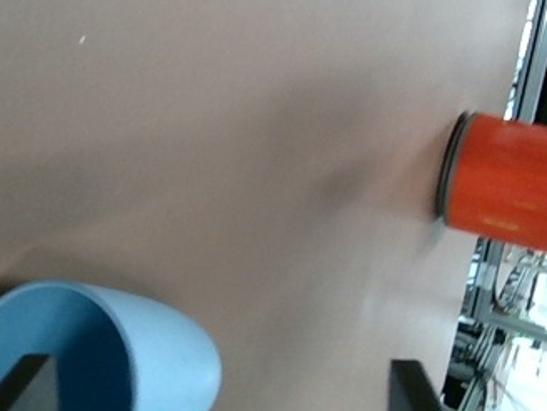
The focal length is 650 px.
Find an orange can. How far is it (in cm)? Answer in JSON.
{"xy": [519, 182], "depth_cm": 88.0}
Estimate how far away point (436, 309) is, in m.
1.17
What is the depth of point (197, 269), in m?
0.38
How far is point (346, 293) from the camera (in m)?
0.65
